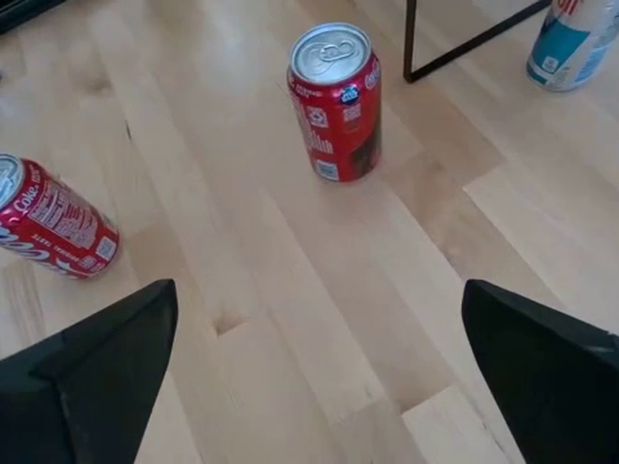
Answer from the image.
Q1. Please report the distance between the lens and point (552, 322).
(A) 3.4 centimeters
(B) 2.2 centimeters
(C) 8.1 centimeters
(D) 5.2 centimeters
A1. (C)

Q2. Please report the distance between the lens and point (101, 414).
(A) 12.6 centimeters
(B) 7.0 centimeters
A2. (B)

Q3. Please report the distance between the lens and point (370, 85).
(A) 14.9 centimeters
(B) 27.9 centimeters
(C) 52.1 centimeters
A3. (B)

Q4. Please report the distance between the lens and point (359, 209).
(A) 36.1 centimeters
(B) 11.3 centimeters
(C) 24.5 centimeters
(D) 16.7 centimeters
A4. (A)

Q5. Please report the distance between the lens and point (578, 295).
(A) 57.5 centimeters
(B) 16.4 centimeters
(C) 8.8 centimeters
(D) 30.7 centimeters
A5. (D)

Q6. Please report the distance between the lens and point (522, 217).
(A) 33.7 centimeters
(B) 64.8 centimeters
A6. (A)

